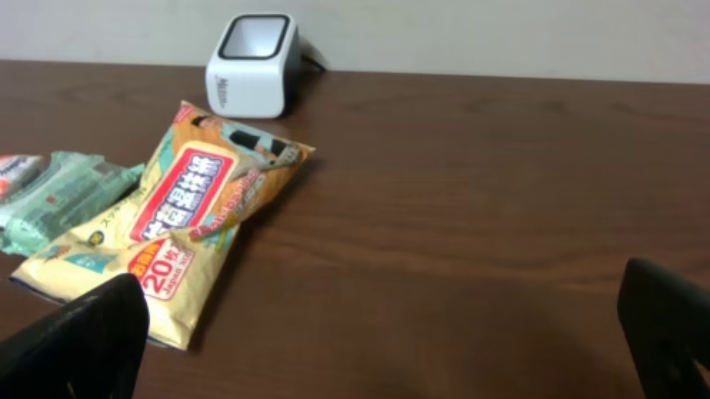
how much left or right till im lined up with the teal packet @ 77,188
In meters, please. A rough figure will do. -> left by 0.24
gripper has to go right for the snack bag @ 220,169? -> no
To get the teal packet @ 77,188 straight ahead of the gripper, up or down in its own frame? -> down
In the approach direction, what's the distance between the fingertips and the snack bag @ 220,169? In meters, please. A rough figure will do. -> 0.23
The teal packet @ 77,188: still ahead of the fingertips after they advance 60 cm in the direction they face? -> no
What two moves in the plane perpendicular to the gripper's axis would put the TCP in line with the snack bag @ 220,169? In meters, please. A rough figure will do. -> left by 0.11 and down by 0.09
